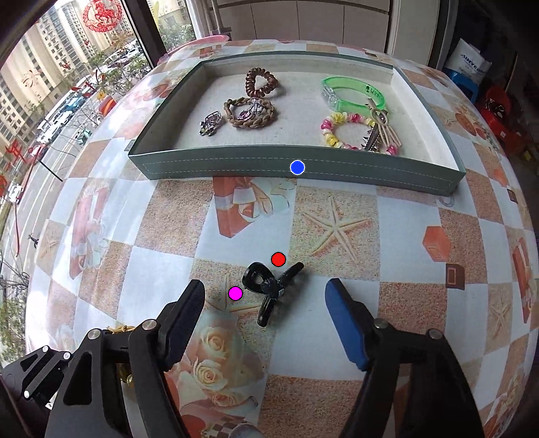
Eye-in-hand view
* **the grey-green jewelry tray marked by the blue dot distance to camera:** 142 mm
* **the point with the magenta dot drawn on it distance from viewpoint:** 127 mm
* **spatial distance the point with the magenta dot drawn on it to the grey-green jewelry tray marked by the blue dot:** 96 mm
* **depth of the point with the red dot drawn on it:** 133 mm
